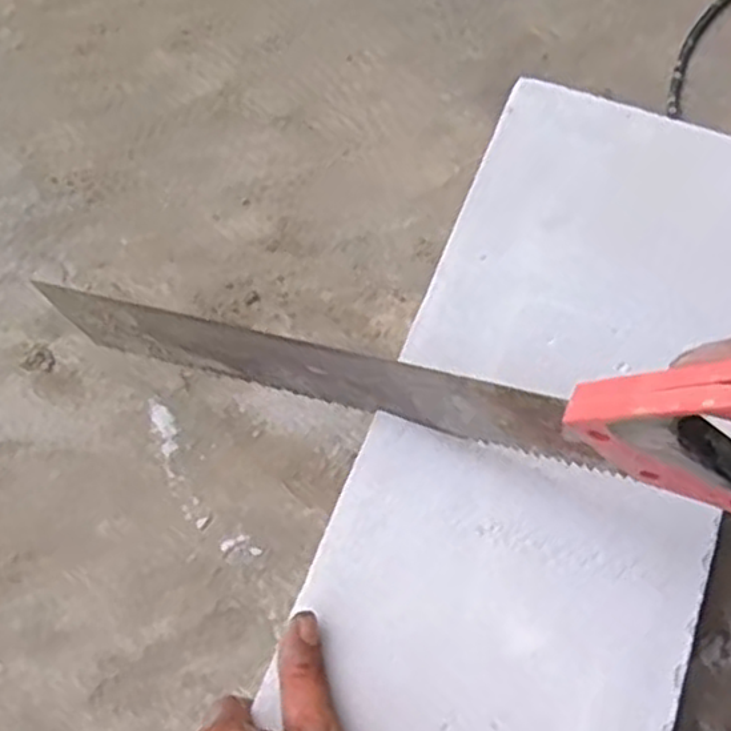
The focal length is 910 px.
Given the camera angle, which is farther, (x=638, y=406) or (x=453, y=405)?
(x=453, y=405)

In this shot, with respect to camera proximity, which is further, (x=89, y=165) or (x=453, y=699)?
(x=89, y=165)

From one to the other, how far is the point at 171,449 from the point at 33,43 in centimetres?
39.2

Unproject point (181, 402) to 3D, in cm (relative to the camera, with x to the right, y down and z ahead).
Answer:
(-12.5, 2.6, 62.7)

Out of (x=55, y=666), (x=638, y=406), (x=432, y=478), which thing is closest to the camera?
(x=638, y=406)

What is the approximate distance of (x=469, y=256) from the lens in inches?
21.78

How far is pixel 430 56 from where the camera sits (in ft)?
2.56

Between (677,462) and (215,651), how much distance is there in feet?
1.02

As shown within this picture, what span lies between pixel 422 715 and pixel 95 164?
504mm

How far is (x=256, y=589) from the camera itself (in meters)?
0.57

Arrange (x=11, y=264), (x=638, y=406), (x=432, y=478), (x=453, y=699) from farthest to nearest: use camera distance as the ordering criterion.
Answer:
(x=11, y=264)
(x=432, y=478)
(x=453, y=699)
(x=638, y=406)

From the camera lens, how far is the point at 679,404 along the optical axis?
1.133 feet

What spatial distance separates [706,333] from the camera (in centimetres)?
52.5

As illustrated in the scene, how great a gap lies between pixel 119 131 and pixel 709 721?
0.61 metres

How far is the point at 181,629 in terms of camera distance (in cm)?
55.8

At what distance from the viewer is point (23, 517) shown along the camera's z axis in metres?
0.59

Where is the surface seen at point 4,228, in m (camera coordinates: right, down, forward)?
(-0.270, -0.102, 0.701)

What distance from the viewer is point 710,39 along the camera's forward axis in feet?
2.51

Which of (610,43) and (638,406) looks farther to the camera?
(610,43)

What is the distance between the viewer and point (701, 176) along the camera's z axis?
1.889 feet

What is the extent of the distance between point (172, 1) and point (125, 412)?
394mm

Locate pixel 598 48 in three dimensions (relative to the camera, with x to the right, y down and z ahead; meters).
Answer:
(0.200, -0.271, 0.783)

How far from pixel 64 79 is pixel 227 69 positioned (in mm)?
131
